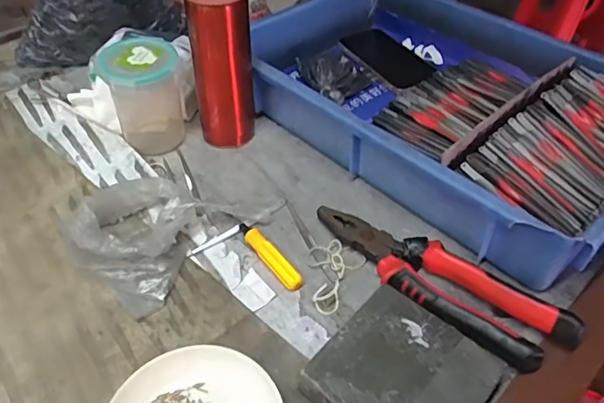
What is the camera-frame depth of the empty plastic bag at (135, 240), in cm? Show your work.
Edges: (63, 218), (162, 306)
Real size across the view: about 11.7 cm
Size in the image = sqrt((162 - 63)^2 + (306 - 218)^2) = 132 px
Focal length: about 520 px
Depth = focal length * real size / size in the image = 520 * 11.7 / 132 = 46.1 cm
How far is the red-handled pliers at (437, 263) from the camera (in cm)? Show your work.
Edges: (316, 212), (572, 349)
Real size across the view: about 23.9 cm
Size in the image = sqrt((572 - 316)^2 + (349 - 212)^2) = 290 px
Depth = focal length * real size / size in the image = 520 * 23.9 / 290 = 42.9 cm
